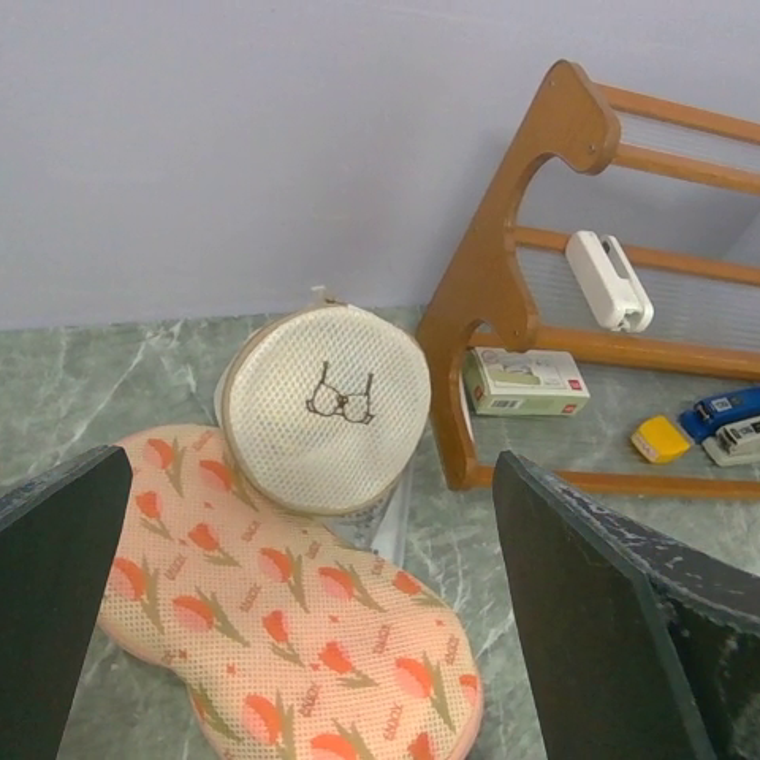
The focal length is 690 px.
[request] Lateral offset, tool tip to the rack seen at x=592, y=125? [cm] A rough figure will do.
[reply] 17 centimeters right
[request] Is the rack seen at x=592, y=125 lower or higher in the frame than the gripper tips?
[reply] higher
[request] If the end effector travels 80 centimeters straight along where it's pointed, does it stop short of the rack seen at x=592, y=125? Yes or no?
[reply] no
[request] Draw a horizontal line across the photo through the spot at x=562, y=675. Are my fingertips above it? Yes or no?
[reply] yes
